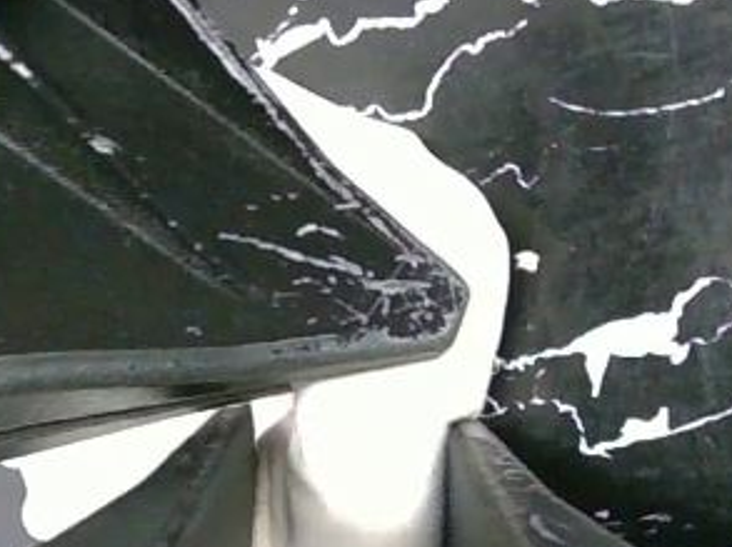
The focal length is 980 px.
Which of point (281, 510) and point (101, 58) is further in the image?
point (281, 510)

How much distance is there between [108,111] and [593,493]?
0.085 m

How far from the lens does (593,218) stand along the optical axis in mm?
144

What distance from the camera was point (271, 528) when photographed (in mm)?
144

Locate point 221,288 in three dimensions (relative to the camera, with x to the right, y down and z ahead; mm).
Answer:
(-17, 2, 117)

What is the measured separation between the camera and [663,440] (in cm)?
13.4

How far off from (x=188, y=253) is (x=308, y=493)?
4.3 cm

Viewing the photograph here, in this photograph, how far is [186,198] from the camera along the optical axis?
0.388ft

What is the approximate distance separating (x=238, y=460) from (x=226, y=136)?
0.042 meters

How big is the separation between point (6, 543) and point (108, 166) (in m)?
0.142

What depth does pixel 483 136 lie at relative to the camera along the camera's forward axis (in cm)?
15.6

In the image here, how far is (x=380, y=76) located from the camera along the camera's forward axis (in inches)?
6.68

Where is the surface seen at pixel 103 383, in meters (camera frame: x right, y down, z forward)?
(-0.028, 0.012, 0.102)

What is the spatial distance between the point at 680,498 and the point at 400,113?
77mm

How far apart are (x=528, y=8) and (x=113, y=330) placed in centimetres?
8.6

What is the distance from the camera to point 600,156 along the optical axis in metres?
0.144

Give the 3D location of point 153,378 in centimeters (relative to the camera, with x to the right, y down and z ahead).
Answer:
(-2.3, 1.2, 10.7)

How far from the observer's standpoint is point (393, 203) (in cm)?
15.1

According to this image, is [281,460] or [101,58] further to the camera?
[281,460]

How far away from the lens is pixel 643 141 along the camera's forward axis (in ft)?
0.460

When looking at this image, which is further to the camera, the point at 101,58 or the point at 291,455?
the point at 291,455
